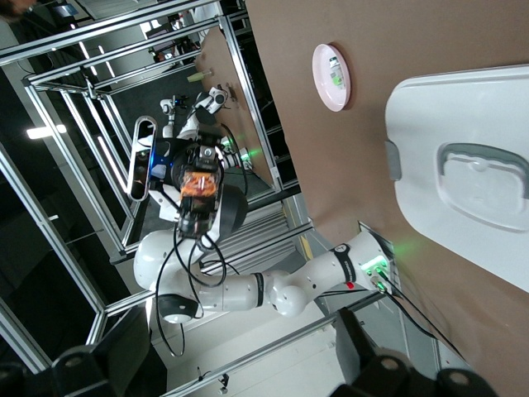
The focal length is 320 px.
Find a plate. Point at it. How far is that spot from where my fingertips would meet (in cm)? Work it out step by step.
Where the fingertips would meet: pixel (245, 316), depth ≈ 16.4 cm
Plate: pixel (333, 90), depth ≈ 89.7 cm
Forward = object depth - fingertip depth = 89.7 - 16.4 = 73.3 cm
Right of the fingertips ≈ 19.9 cm
Down from the fingertips ≈ -36.7 cm
Total distance = √(forward² + right² + down²) = √(73.3² + 19.9² + (-36.7)²) = 84.4 cm
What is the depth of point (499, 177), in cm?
32.0
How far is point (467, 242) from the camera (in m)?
0.401
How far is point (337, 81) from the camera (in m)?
0.849
